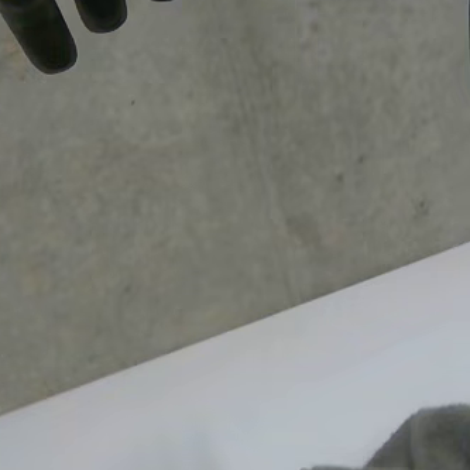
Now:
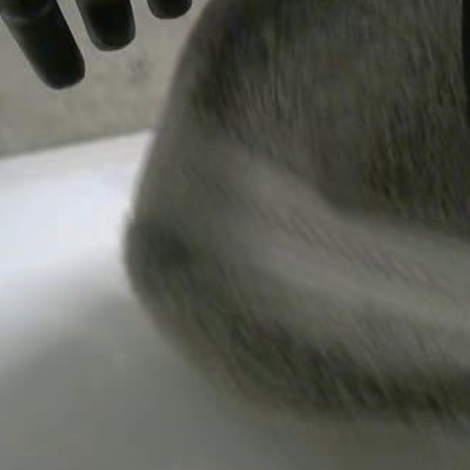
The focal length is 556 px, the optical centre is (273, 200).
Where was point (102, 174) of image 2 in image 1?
[417, 323]
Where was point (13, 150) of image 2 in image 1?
[335, 285]
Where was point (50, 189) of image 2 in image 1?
[387, 344]
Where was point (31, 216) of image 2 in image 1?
[387, 376]
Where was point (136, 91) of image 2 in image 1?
[419, 225]
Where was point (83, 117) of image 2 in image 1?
[382, 253]
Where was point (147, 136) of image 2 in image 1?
[431, 263]
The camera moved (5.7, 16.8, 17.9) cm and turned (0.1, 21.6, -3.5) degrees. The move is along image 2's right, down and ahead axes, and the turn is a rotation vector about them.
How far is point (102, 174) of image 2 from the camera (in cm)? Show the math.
Match in image 1: (417, 323)
Lens distortion: small
Corrected for the turn = (417, 323) rotated by (-0.1, -21.6, 3.5) degrees = (196, 323)
Parallax in y = 323 - 174 = 149 px
Pixels from centre = 323 - 200 = 123 px
Depth = (focal length * move down - pixels from centre * move ahead) / parallax = (556 * 16.8 - 123 * 17.9) / 149 = (9340.8 - 2201.7) / 149 = 7139.1 / 149 = 47.9 cm
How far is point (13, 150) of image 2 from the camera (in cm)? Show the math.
Match in image 1: (335, 285)
Lens distortion: small
Corrected for the turn = (335, 285) rotated by (-0.1, -21.6, 3.5) degrees = (116, 286)
Parallax in y = 286 - 150 = 136 px
Pixels from centre = 286 - 200 = 86 px
Depth = (focal length * move down - pixels from centre * move ahead) / parallax = (556 * 16.8 - 86 * 17.9) / 136 = (9340.8 - 1539.4) / 136 = 7801.4 / 136 = 57.4 cm
